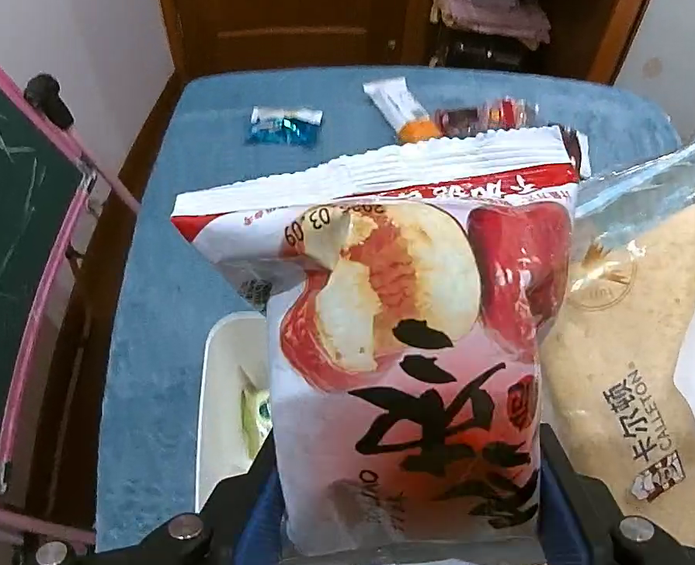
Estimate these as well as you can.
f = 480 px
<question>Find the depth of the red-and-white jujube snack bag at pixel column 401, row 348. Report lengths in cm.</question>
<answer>8.0 cm.</answer>
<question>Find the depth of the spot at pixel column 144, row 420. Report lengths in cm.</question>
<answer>34.7 cm.</answer>
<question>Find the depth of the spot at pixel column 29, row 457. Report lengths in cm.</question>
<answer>87.4 cm.</answer>
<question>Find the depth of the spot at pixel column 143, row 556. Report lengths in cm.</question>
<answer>6.5 cm.</answer>
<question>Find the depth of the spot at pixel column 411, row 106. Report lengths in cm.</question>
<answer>50.8 cm.</answer>
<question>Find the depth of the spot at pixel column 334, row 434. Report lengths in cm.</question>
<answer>8.3 cm.</answer>
